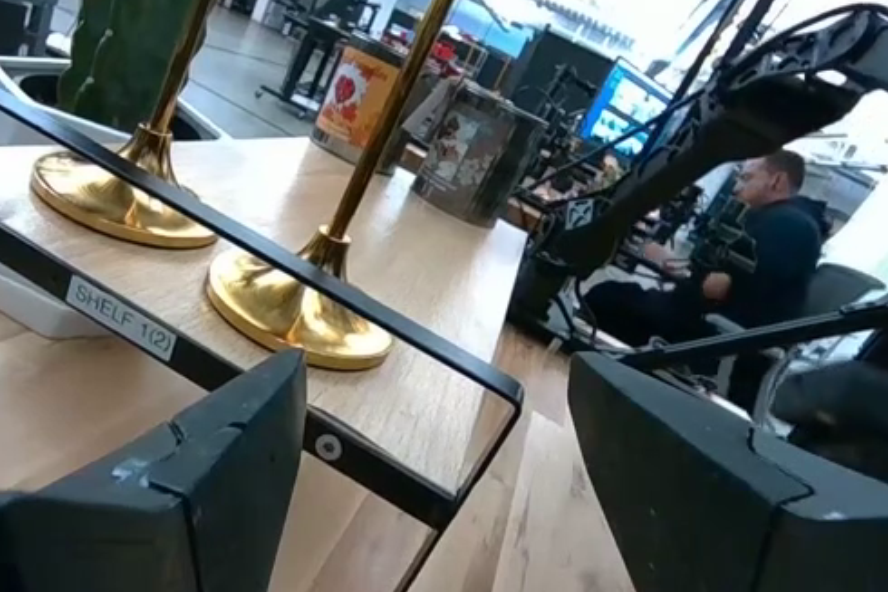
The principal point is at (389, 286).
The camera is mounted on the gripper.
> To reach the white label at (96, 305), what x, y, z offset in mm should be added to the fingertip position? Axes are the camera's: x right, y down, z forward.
(-94, -13, 58)
